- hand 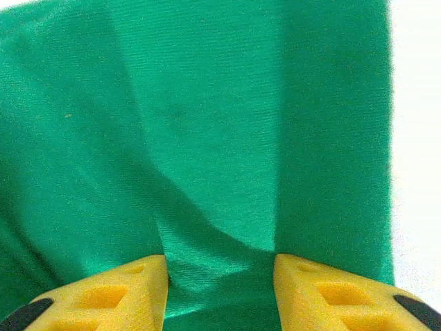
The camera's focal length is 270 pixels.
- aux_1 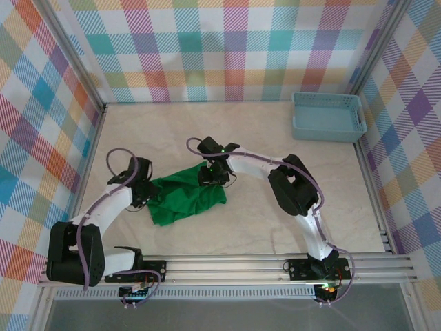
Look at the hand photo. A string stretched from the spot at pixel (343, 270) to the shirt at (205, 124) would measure 2.3 in.
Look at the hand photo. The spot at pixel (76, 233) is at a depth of 3.8 in.
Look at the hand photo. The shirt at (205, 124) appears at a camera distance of 3.2 in.
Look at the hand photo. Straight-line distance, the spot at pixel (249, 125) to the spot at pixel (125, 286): 2.2 in.
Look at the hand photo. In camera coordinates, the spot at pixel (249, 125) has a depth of 3.2 in.
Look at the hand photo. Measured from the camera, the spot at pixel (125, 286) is 2.8 in away.
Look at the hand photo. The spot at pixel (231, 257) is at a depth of 3.8 in.
